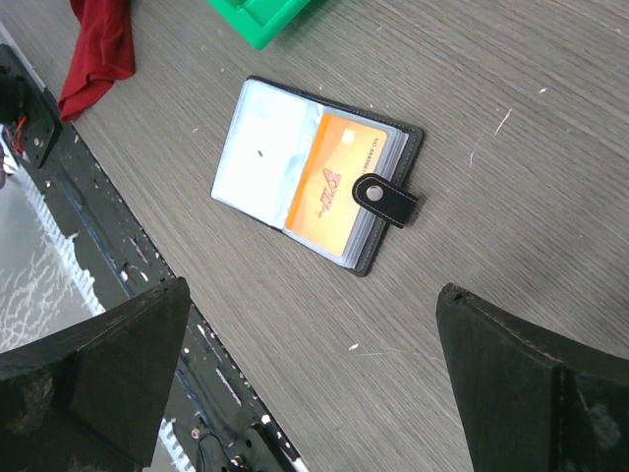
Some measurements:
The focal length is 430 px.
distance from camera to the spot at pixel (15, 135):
55 centimetres
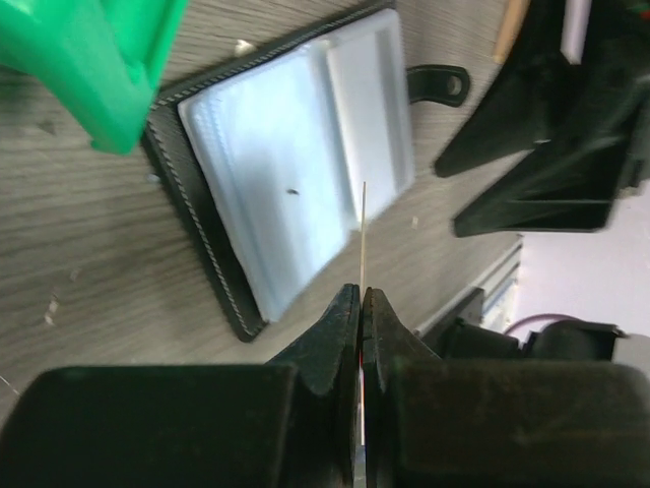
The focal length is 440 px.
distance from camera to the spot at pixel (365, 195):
23 centimetres
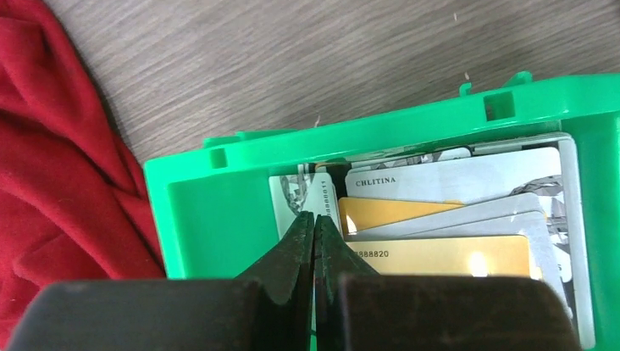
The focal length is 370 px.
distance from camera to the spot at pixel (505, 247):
14 centimetres
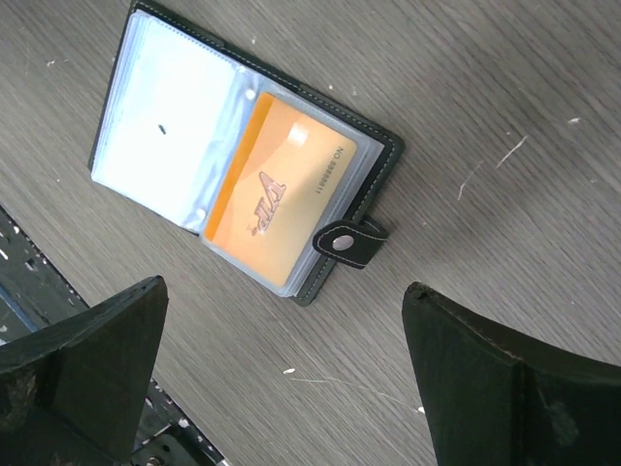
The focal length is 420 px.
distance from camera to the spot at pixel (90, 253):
28 centimetres
